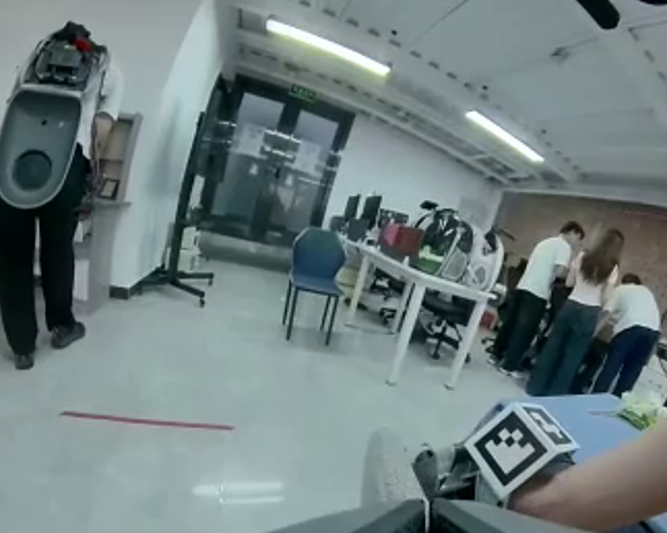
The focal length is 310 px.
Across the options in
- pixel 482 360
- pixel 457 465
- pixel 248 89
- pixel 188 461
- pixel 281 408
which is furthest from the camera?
pixel 248 89

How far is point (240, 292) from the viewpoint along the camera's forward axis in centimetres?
338.2

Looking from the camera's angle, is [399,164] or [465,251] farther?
[399,164]

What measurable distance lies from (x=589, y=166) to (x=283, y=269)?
481.4 cm

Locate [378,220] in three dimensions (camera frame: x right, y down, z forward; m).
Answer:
(0.444, -0.478, 3.220)

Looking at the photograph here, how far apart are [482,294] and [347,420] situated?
1199 mm

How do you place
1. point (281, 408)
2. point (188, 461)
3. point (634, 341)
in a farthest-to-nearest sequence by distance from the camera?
point (634, 341) > point (281, 408) > point (188, 461)

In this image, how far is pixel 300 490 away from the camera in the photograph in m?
0.98

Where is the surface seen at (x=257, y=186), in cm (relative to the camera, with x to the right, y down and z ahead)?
(-118.1, -122.6, 507.6)

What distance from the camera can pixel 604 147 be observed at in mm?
2979

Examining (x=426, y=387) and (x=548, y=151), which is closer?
(x=426, y=387)

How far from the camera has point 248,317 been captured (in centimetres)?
271.5

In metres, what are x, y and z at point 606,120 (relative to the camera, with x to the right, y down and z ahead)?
(2.722, -1.799, 2.537)

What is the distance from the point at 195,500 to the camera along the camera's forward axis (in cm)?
86.2

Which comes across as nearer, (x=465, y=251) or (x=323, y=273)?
(x=465, y=251)

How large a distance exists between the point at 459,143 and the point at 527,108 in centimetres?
174.0

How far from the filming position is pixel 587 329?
2.01m

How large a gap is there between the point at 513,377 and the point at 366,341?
1.55 meters

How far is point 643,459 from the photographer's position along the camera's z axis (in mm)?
127

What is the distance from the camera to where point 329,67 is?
13.422 ft

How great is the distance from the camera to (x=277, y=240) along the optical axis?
5.22m

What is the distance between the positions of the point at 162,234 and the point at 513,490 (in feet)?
11.85

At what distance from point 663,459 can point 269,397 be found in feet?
5.46
